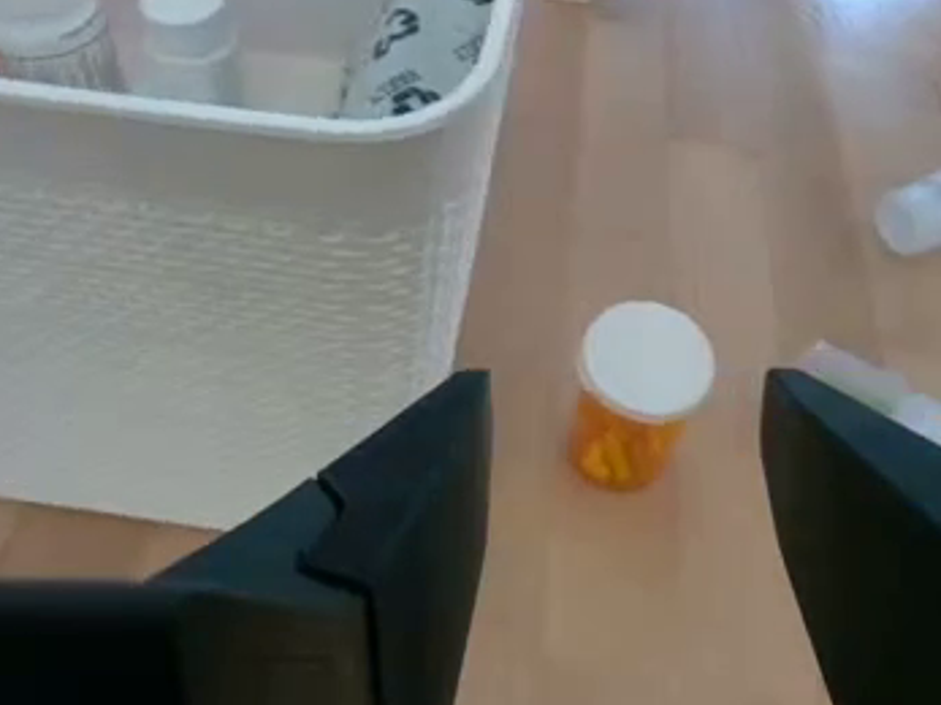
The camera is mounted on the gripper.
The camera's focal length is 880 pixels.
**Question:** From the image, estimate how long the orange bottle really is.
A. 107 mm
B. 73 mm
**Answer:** B. 73 mm

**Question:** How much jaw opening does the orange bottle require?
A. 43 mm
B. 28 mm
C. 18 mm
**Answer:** A. 43 mm

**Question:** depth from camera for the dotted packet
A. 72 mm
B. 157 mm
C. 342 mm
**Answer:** C. 342 mm

